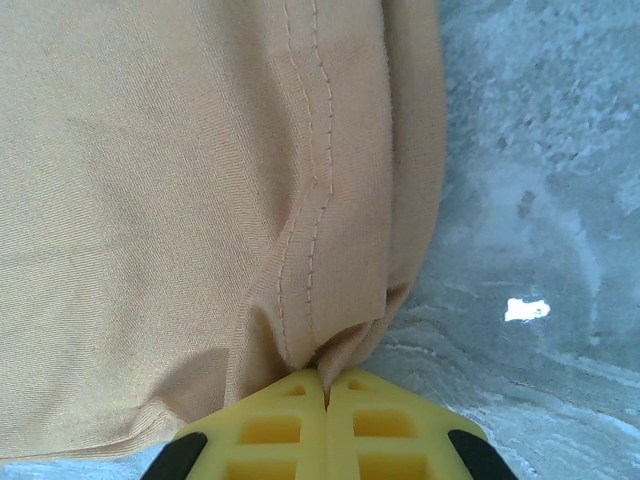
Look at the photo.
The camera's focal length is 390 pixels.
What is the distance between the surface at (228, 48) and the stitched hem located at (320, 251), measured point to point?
about 1.7 in
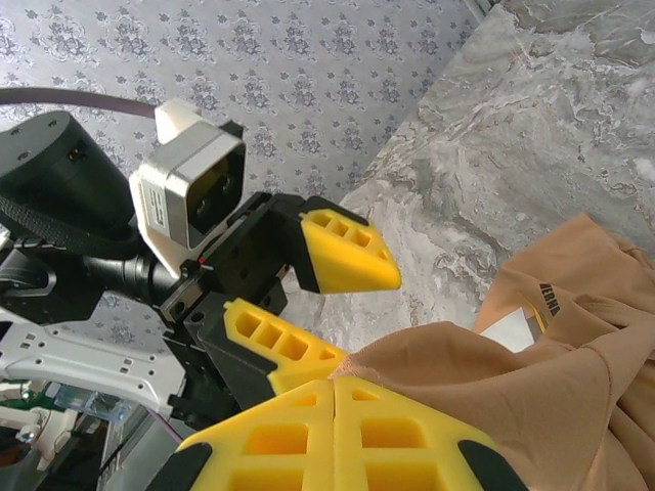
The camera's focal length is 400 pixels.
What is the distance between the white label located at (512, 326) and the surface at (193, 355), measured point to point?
about 10.6 in
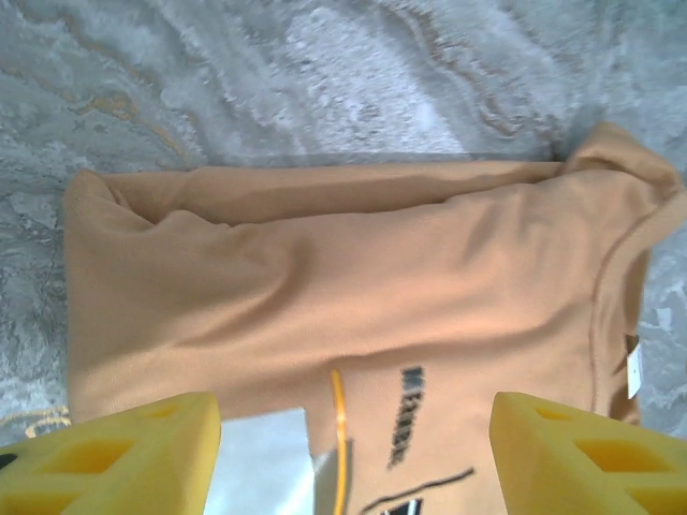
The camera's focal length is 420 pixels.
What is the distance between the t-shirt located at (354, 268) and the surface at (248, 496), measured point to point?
about 3.0 in
